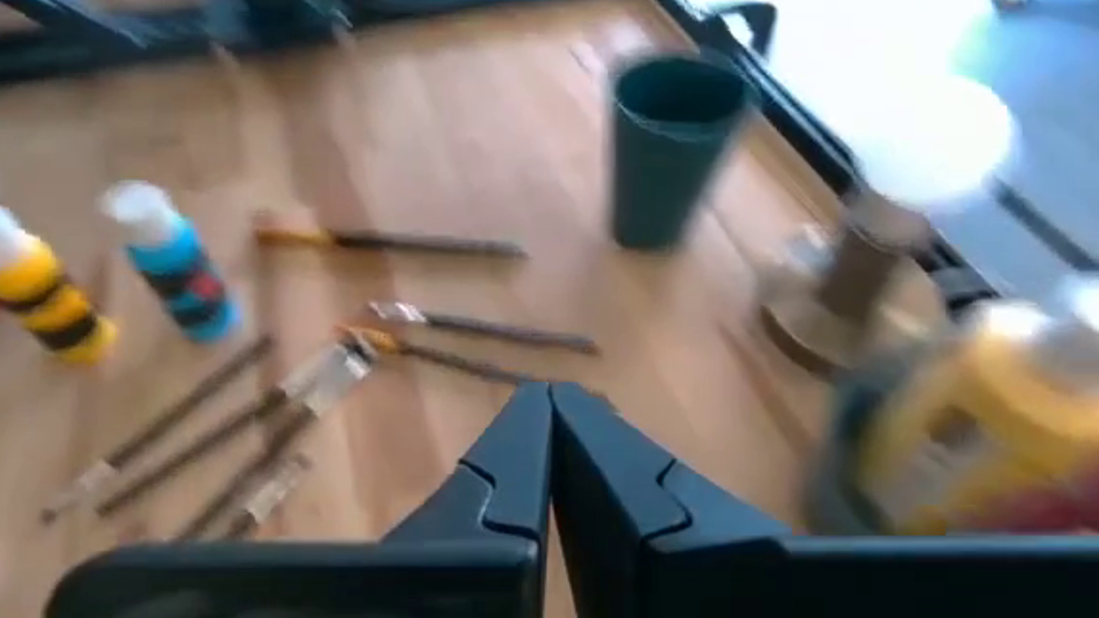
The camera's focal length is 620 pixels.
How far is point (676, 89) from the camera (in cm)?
37.3
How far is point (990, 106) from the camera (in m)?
0.256
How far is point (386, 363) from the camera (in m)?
0.358
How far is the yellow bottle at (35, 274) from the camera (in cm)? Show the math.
Actual size ≈ 3.5 cm
Opposite edges: (6, 308), (53, 255)
Apparent size = √((53 - 6)² + (308 - 255)²) = 71 px
Depth = focal length · actual size / apparent size = 620 · 3.5 / 71 = 30.6 cm
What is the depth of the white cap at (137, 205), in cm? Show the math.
Actual size ≈ 3.7 cm
Opposite edges: (120, 183), (168, 243)
Apparent size = √((168 - 120)² + (243 - 183)²) = 77 px
Depth = focal length · actual size / apparent size = 620 · 3.7 / 77 = 29.8 cm
